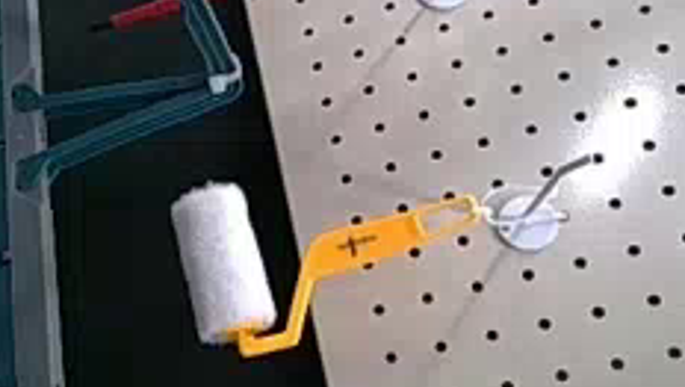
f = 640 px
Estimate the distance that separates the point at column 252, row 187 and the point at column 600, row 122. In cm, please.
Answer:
21.7cm.
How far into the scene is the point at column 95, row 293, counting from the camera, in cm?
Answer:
41.4cm.
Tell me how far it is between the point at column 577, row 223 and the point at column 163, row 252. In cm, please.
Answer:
25.6cm.
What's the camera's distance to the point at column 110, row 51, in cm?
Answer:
48.8cm.
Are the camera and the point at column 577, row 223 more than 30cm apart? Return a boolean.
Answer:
True
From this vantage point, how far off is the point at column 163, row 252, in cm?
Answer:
42.1cm.
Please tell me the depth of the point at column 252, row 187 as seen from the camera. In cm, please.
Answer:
43.1cm.
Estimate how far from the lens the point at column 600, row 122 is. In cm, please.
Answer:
41.1cm.
